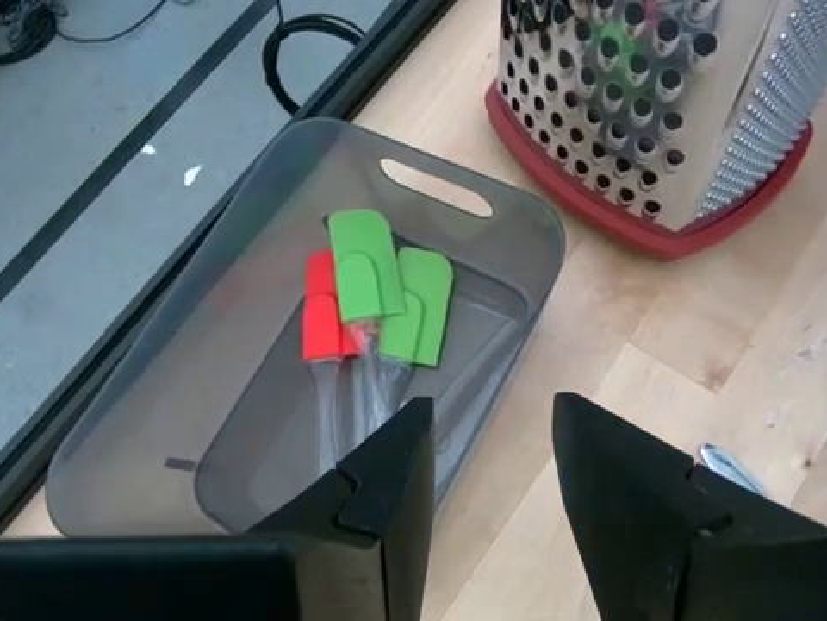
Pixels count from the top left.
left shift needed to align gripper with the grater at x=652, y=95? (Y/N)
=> N
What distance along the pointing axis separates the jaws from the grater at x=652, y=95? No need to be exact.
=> 5 inches ahead.
